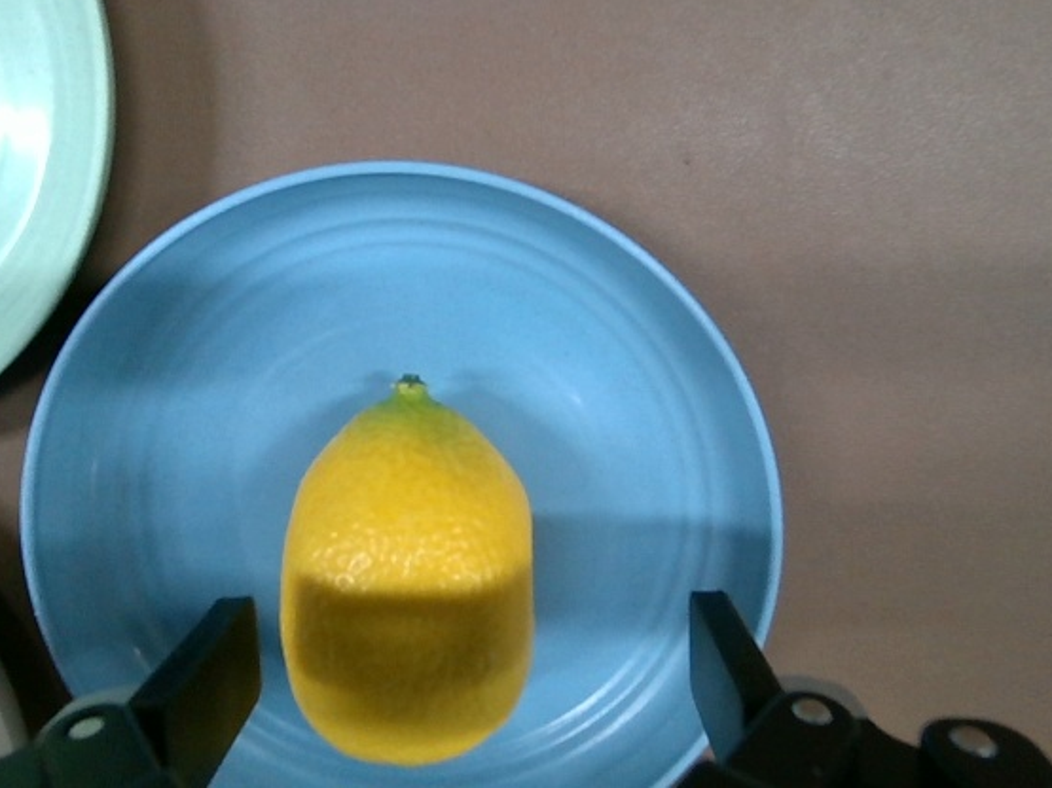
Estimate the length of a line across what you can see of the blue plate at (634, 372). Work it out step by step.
True size ~ 19.2 cm
Edges: (23, 475), (778, 475)
Size in pixels = 778 - 23 = 755 px
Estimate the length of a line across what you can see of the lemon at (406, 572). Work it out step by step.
True size ~ 5.5 cm
Edges: (283, 572), (531, 572)
Size in pixels = 531 - 283 = 248 px
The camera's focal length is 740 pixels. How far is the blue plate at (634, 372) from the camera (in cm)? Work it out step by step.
Depth = focal length * true size / size in pixels = 740 * 19.2 / 755 = 18.8 cm
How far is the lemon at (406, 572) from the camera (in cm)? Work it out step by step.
Depth = focal length * true size / size in pixels = 740 * 5.5 / 248 = 16.4 cm
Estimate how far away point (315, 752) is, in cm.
21.1
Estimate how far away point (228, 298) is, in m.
0.19
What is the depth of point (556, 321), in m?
0.20
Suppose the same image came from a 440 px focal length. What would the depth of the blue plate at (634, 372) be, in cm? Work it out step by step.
Depth = focal length * true size / size in pixels = 440 * 19.2 / 755 = 11.2 cm
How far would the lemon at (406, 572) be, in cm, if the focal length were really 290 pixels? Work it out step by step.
Depth = focal length * true size / size in pixels = 290 * 5.5 / 248 = 6.4 cm
